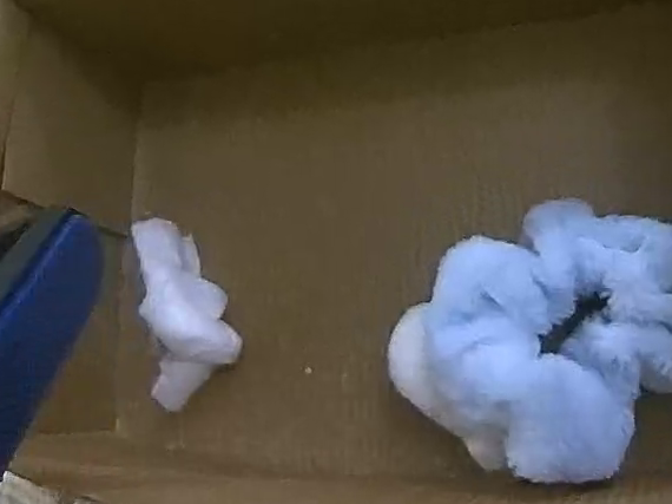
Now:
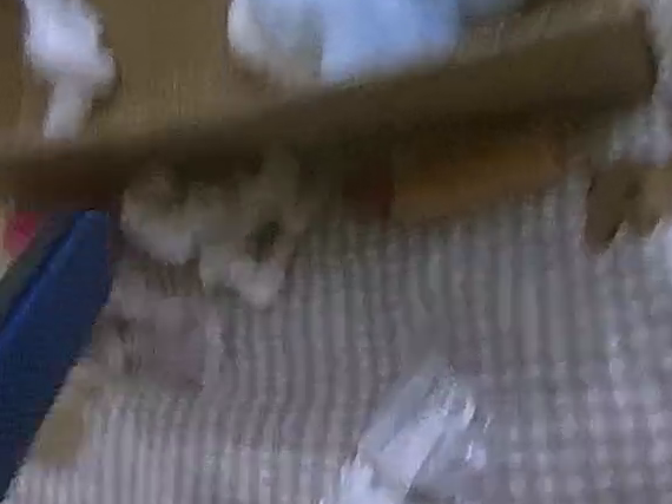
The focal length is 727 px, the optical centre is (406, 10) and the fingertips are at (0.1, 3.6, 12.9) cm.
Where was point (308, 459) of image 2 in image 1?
out of view
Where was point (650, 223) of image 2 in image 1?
out of view
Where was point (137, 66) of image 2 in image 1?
[264, 347]
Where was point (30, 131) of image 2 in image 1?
[136, 405]
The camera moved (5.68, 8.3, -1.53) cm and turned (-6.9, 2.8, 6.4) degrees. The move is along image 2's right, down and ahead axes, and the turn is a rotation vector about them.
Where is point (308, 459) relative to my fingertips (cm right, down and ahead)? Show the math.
Same point in image 1: out of view, so can't triangulate
Depth ≈ 18.4 cm
Right of the camera ≈ -2.9 cm
Down from the camera ≈ 13.3 cm
From the fingertips = (right, down, depth) - fingertips = (-2.9, 13.3, 18.4) - (0.1, 3.6, 12.9) = (-3.0, 9.7, 5.5) cm
Between the fingers? no
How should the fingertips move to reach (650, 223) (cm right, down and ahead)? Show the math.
Same point in image 1: out of view, so can't triangulate
Depth ≈ 18.5 cm
Right of the camera ≈ 6.7 cm
Down from the camera ≈ 5.8 cm
From the fingertips = (right, down, depth) - fingertips = (6.7, 5.8, 18.5) - (0.1, 3.6, 12.9) = (6.6, 2.2, 5.6) cm
Between the fingers? no
